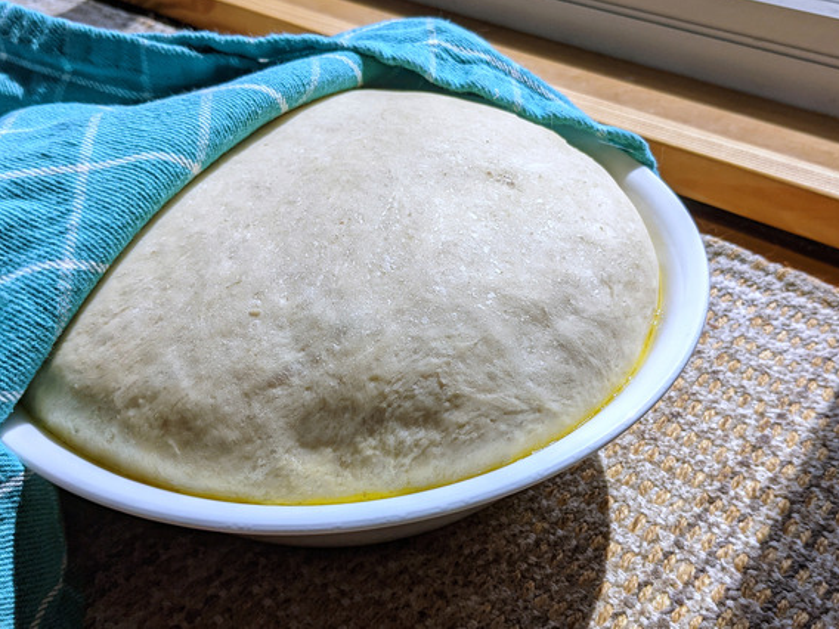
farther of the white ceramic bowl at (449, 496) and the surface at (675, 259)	surface at (675, 259)
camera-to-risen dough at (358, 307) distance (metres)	0.47
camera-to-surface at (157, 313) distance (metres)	0.48
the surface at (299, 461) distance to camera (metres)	0.46
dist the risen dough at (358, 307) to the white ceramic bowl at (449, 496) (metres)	0.09
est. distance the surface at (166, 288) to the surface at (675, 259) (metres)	0.23
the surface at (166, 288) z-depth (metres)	0.48
